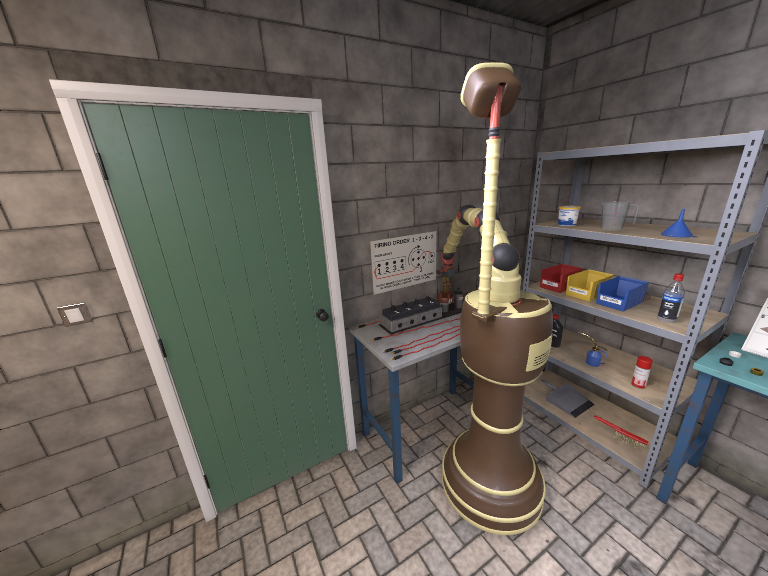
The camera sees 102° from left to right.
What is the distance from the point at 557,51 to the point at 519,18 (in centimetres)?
34.1

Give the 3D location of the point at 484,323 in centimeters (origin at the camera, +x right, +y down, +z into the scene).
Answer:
(42.5, 15.0, 130.6)

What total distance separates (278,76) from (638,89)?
1.947m

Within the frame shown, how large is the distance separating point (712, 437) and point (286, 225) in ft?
8.675

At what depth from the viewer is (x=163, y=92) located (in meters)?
1.121

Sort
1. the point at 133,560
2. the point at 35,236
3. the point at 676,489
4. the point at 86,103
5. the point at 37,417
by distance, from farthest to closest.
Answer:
the point at 676,489
the point at 133,560
the point at 37,417
the point at 35,236
the point at 86,103

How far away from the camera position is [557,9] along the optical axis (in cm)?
188.6

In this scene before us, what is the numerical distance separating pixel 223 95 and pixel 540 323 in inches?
60.99

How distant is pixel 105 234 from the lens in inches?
45.13

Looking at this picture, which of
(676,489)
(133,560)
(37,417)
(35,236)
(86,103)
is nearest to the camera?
(86,103)

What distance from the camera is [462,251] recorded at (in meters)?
2.246

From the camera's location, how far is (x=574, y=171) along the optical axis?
6.966 ft

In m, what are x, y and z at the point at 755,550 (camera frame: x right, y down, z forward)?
(1.718, 1.214, 1.430)

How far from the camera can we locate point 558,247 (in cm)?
233.3

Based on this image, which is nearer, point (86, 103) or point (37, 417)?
point (86, 103)

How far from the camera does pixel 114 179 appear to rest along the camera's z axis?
44.48 inches

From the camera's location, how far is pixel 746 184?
117.8cm

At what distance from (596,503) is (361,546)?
1269 mm

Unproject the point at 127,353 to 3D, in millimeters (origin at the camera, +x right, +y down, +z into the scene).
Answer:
(-1152, 294, 1388)

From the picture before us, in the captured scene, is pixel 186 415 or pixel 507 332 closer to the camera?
pixel 507 332

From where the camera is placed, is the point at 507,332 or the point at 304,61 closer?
the point at 507,332

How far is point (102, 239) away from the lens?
123.7 cm

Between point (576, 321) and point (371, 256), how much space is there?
1.656 m
